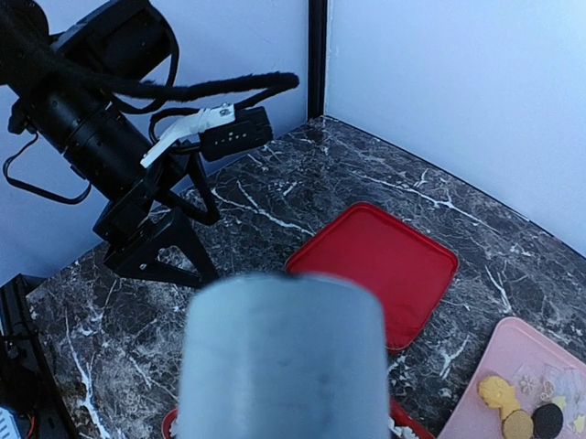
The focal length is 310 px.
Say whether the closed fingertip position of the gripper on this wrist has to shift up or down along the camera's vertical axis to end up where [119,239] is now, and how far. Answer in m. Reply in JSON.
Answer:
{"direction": "up", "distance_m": 0.039}

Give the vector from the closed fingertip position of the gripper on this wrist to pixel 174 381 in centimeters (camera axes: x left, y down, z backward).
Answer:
(12.1, 12.5, -20.4)

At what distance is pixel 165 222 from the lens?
0.627 feet

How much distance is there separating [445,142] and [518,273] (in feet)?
0.947

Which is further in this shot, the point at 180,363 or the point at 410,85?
the point at 410,85

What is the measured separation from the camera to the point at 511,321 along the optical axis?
1.047 feet

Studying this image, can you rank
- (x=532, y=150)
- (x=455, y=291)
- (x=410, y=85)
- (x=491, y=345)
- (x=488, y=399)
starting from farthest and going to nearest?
1. (x=410, y=85)
2. (x=532, y=150)
3. (x=455, y=291)
4. (x=491, y=345)
5. (x=488, y=399)

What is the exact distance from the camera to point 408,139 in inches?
23.85

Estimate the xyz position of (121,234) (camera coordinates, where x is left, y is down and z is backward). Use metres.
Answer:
(0.114, 0.010, -0.199)

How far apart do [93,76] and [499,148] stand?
595 mm

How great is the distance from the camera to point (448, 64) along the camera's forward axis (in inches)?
18.02

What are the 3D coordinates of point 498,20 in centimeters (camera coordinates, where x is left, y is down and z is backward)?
(-33.9, -31.7, -34.6)

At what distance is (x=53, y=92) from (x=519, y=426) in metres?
0.524

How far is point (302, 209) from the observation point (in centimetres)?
48.2

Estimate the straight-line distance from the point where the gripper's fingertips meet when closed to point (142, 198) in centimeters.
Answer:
15.2

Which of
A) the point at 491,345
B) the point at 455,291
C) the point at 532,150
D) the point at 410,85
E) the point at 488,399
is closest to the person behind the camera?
the point at 488,399

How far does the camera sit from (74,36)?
0.150 meters

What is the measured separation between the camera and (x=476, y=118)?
18.55 inches

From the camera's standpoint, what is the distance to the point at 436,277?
38.3 cm

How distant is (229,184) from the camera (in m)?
0.530

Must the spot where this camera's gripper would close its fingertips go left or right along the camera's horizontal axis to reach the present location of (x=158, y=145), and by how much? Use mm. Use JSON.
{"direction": "left", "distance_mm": 89}

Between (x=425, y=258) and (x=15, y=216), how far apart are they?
1.997 ft

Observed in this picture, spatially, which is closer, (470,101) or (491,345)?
(491,345)

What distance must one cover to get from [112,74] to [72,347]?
1.089ft

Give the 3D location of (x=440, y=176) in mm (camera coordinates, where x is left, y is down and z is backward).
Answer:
(-295, -82, -539)

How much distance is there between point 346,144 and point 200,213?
0.394 metres

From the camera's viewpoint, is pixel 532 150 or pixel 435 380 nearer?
pixel 435 380
